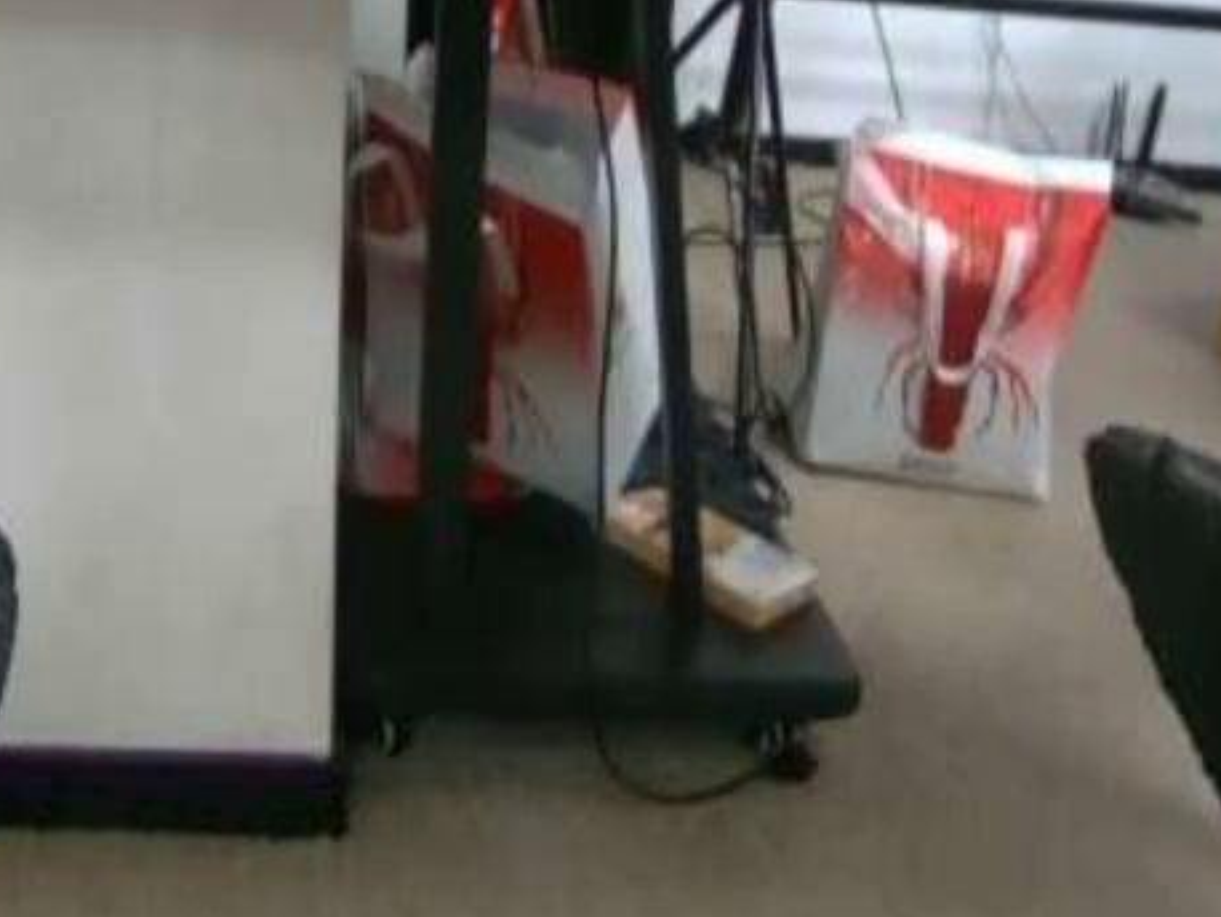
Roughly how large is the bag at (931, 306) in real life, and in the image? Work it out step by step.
Real size ≈ 27.5 cm
Endpoints: (816, 287), (1068, 330)
Apparent size = sqrt((1068 - 816)^2 + (330 - 287)^2) = 256 px
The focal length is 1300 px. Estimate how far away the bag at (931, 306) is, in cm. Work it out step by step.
Depth = focal length * real size / apparent size = 1300 * 27.5 / 256 = 139.6 cm
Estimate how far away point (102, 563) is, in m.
0.876
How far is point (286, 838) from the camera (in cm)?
93.5
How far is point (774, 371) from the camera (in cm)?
182.0
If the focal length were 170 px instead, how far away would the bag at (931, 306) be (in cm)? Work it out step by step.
Depth = focal length * real size / apparent size = 170 * 27.5 / 256 = 18.3 cm
